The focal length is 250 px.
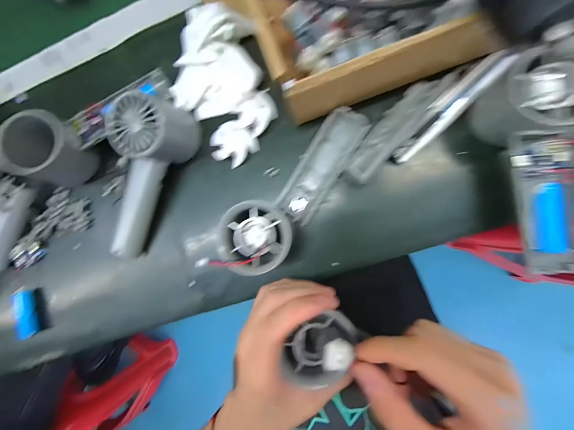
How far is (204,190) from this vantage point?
10.13 inches

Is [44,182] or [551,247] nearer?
[551,247]

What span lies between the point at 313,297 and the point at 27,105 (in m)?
0.398

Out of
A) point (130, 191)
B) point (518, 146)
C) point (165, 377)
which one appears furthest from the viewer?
point (165, 377)

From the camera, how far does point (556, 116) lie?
16.4 centimetres

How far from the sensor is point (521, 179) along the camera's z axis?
0.183 m

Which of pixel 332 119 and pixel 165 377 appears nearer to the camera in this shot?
pixel 332 119

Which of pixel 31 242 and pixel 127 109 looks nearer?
pixel 127 109

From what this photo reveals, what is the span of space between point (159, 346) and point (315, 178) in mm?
1100

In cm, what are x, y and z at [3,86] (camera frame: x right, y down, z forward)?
(-34.0, -15.4, 29.5)

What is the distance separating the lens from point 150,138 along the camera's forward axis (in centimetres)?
20.5

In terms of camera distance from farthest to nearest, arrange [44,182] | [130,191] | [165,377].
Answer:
1. [165,377]
2. [44,182]
3. [130,191]

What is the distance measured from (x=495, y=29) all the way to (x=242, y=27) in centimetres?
19.8

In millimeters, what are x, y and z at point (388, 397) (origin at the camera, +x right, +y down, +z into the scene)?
(61, 110, 148)

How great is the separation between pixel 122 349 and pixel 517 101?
121.3 centimetres

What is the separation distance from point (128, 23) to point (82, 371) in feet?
3.234

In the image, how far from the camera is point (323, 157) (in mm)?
234

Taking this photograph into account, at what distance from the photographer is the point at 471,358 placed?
136 mm

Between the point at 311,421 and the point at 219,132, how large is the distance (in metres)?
0.326

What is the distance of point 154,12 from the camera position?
276mm

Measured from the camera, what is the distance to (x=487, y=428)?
0.398 feet

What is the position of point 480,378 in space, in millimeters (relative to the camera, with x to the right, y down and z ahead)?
(101, 85, 128)

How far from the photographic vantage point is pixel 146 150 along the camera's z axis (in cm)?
20.8
